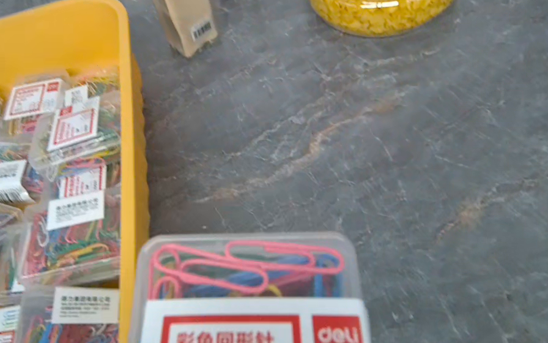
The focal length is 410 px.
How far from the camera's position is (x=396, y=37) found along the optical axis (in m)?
0.369

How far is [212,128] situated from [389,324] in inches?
7.60

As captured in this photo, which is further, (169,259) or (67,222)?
(67,222)

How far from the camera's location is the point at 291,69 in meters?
0.366

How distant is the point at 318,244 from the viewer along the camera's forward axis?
91mm

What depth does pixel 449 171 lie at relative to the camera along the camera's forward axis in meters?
0.291

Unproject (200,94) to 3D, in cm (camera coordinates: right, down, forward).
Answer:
(-6.7, -6.4, 36.5)

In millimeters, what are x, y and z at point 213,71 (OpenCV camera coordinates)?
(-58, -85, 378)

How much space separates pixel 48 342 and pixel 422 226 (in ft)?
0.765

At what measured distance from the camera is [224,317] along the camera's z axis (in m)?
0.079

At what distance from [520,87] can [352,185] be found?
0.148 meters

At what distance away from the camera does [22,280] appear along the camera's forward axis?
232 millimetres

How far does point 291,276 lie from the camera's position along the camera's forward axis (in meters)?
0.086

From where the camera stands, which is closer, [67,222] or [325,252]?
[325,252]

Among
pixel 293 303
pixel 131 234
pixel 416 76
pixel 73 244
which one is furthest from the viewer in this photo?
pixel 416 76

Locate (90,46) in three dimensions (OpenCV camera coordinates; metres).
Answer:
(-0.167, -0.105, 0.363)

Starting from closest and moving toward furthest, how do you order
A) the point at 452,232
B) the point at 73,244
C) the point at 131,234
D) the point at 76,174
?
the point at 131,234, the point at 73,244, the point at 452,232, the point at 76,174

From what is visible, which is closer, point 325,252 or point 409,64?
point 325,252

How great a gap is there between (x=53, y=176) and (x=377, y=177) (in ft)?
0.759

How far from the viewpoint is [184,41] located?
374 millimetres

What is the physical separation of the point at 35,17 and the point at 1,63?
5.7cm

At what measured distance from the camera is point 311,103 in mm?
342

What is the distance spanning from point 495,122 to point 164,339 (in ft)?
0.985
